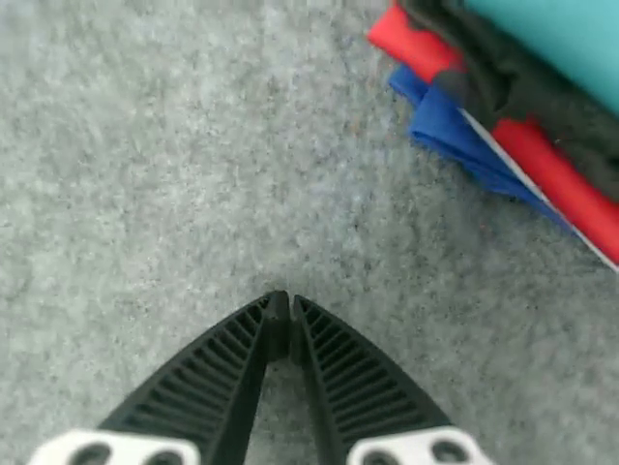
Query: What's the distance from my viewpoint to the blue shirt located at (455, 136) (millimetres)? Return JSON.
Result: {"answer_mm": 129}
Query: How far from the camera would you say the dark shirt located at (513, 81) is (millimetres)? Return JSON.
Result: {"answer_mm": 102}
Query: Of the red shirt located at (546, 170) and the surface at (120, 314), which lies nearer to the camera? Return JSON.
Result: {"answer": "red shirt located at (546, 170)"}
